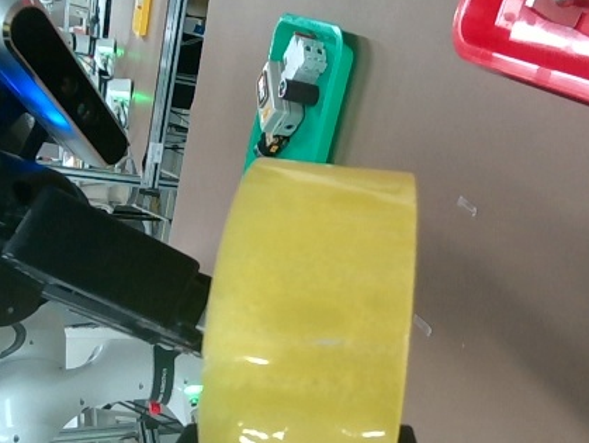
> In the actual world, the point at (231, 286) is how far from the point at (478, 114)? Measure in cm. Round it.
41
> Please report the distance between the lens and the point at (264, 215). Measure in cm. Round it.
14
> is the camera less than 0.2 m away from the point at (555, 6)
no
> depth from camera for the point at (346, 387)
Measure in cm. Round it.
12
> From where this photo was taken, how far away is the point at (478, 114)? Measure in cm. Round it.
49
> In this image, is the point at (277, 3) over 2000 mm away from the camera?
no
